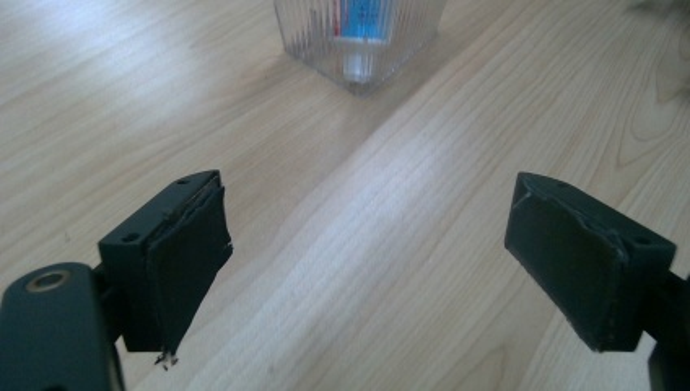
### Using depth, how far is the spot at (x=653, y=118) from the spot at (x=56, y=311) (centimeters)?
32.3 centimeters

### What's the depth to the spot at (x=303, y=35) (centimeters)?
23.9 centimeters

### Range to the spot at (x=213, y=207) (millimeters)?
92 millimeters

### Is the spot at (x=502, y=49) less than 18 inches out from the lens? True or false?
true

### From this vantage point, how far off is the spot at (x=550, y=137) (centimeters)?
23.1 centimeters

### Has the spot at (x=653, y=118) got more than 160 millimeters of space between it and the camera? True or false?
true

